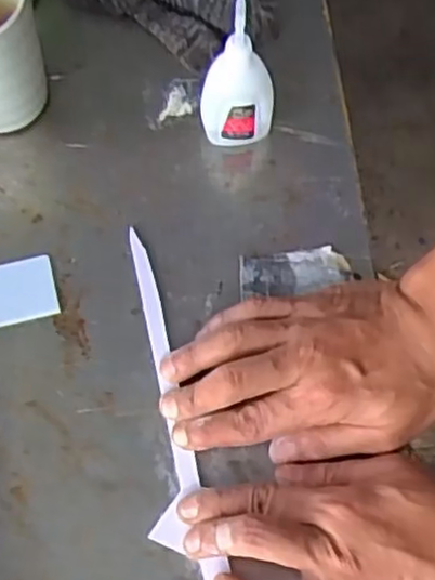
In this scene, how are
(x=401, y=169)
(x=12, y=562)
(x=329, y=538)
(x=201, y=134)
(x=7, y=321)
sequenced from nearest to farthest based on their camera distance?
(x=329, y=538), (x=12, y=562), (x=7, y=321), (x=201, y=134), (x=401, y=169)

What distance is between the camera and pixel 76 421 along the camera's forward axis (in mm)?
421

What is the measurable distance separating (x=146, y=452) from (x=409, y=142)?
1086mm

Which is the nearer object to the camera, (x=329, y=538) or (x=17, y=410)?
(x=329, y=538)

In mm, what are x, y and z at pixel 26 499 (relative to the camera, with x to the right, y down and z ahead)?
(-102, 111, 401)

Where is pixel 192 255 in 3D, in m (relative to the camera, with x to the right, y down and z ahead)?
(-0.016, -0.021, 0.463)

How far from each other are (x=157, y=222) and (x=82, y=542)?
0.194 meters

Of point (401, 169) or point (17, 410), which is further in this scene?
point (401, 169)

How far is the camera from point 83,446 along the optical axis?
1.359 ft

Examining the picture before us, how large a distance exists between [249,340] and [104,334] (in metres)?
0.092

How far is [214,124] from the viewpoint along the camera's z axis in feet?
1.589

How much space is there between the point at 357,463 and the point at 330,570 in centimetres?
5.9

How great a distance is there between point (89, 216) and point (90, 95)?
9.6 cm

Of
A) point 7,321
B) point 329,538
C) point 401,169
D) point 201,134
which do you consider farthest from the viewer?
point 401,169

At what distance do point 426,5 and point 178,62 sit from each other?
1228 millimetres

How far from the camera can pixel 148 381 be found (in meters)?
0.430

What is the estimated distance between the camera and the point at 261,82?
460mm

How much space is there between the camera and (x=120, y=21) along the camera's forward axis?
0.538m

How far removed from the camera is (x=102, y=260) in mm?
463

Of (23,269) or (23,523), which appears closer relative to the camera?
(23,523)

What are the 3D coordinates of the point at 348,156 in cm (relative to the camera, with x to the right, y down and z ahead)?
(8.5, -8.7, 49.5)

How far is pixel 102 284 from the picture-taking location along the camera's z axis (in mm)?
456

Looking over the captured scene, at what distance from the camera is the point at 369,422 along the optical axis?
386 mm
